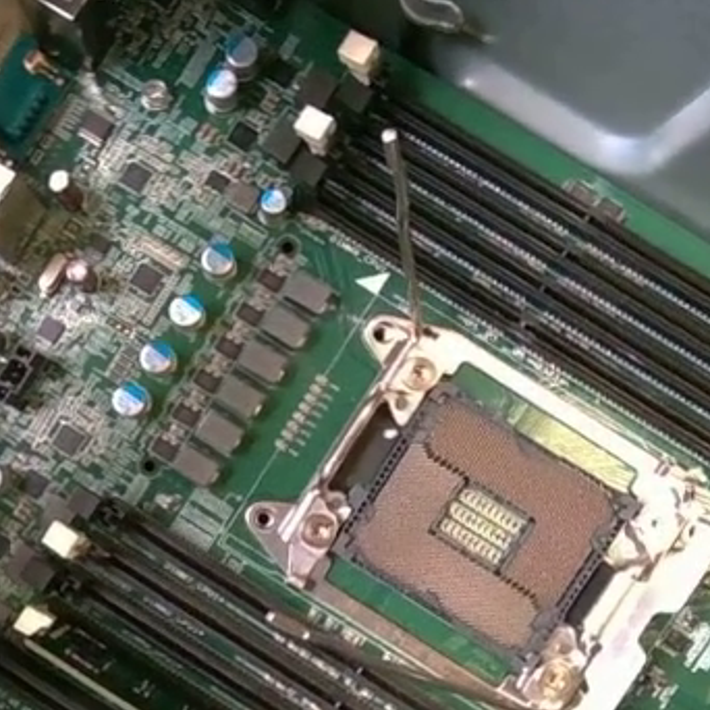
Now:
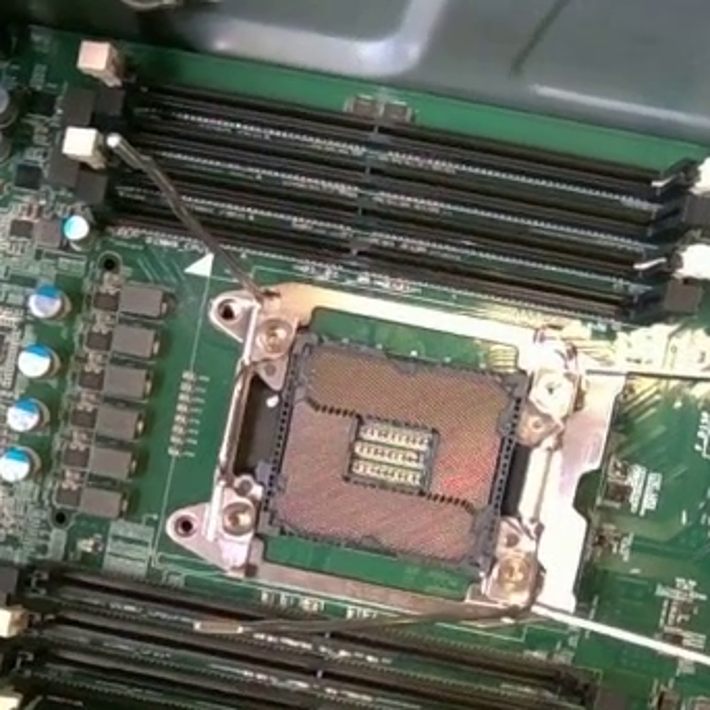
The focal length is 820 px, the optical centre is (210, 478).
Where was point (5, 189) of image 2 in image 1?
[216, 140]
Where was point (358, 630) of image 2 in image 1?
[388, 677]
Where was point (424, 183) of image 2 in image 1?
[612, 285]
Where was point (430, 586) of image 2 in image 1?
[471, 662]
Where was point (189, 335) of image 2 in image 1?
[337, 341]
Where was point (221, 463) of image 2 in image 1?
[321, 473]
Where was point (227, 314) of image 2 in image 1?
[379, 336]
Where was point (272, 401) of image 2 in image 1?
[391, 433]
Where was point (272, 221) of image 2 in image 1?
[456, 265]
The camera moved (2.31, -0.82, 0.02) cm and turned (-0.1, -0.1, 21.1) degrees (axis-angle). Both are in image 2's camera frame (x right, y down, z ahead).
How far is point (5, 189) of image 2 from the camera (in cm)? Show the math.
Same point in image 1: (216, 140)
Lens distortion: small
Without the rotation = (216, 140) rotated by (0.1, 0.1, -21.1) degrees = (95, 159)
Shift in x = 95 - 5 = 90 px
Pixels from centre = 95 - 210 = -115 px
Depth = (focal length * move right - pixels from centre * move ahead) / shift = (820 * 2.31 - (-115) * 0.02) / 90 = (1894.2 - (-2.3)) / 90 = 1896.5 / 90 = 21.1 cm
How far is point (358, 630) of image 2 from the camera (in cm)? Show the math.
Same point in image 1: (388, 677)
Lens distortion: small
Without the rotation = (388, 677) rotated by (0.1, 0.1, -21.1) degrees = (449, 598)
Shift in x = 449 - 358 = 91 px
Pixels from centre = 449 - 210 = 239 px
Depth = (focal length * move right - pixels from centre * move ahead) / shift = (820 * 2.31 - 239 * 0.02) / 91 = (1894.2 - 4.78) / 91 = 1889.42 / 91 = 20.8 cm
